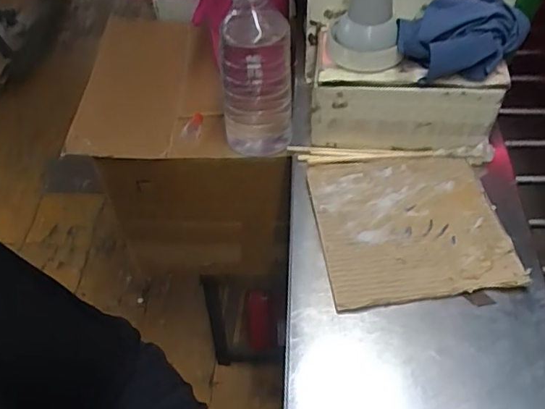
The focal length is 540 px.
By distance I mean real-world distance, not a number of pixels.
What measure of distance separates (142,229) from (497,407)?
635mm

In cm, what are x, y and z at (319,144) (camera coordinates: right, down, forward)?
(5.4, -6.7, 63.5)

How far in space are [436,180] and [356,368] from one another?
23.7 centimetres

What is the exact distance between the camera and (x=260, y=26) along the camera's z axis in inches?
25.68

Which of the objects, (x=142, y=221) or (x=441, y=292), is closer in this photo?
(x=441, y=292)

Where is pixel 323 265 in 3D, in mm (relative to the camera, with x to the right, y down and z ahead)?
(50, 60, 522)

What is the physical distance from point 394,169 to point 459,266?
0.14 m

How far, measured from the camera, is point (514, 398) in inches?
16.75

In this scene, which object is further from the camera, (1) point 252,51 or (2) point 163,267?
(2) point 163,267

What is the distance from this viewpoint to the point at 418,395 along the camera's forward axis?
1.414 feet

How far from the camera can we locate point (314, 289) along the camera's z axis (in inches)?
19.87

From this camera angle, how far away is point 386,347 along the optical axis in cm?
46.0

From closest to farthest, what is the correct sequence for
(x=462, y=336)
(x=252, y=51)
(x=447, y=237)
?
(x=462, y=336)
(x=447, y=237)
(x=252, y=51)

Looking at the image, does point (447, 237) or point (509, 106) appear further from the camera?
point (509, 106)

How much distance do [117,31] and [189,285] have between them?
0.71 m

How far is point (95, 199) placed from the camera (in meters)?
1.69

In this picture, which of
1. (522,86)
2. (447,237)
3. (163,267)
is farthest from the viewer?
(163,267)

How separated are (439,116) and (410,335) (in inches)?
9.68

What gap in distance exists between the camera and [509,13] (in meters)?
0.57

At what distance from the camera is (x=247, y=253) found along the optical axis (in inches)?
36.10

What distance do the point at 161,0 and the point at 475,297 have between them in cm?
74.6

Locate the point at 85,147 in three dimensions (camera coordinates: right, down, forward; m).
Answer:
(-0.264, -0.079, 0.766)

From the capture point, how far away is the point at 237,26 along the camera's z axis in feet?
2.27
